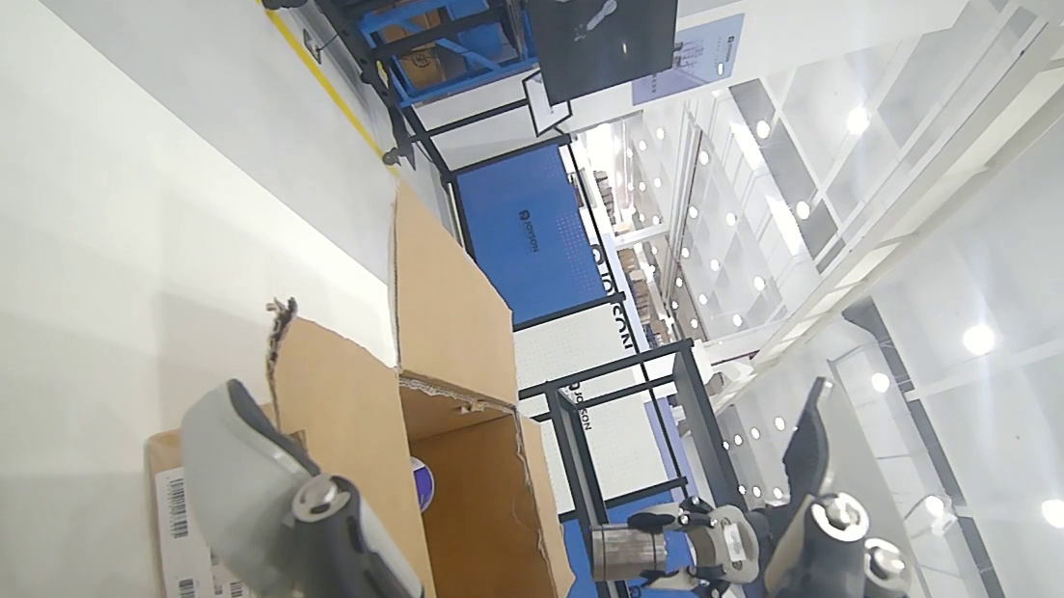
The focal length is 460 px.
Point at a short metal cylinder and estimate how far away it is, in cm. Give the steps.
Pixel: (623, 552)
Endpoints: (592, 553), (667, 553)
Apparent size = 667 - 592 = 75 px
True size ≈ 7.1 cm
Depth = focal length * true size / apparent size = 460 * 7.1 / 75 = 43.5 cm
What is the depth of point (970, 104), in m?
3.835
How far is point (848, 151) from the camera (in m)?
4.597
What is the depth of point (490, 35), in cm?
266.8
